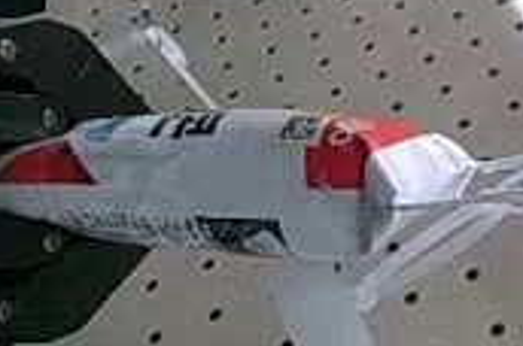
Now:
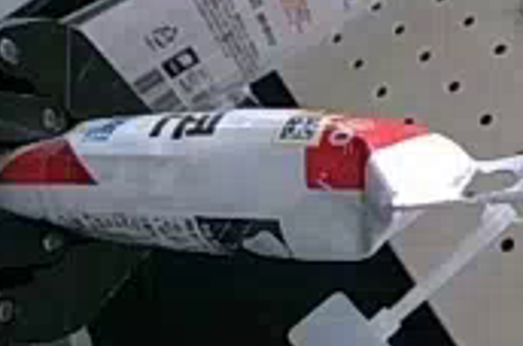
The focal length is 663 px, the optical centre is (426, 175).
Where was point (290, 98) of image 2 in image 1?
hidden
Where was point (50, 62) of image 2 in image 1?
on the gripper
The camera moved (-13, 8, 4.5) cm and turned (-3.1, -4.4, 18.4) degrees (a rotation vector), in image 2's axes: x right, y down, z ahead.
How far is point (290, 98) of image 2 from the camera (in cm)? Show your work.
Match in image 1: hidden, so can't triangulate
Depth ~ 38.1 cm
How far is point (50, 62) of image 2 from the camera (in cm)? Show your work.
Match in image 1: it moves with the camera, so can't triangulate
Depth ~ 12.2 cm
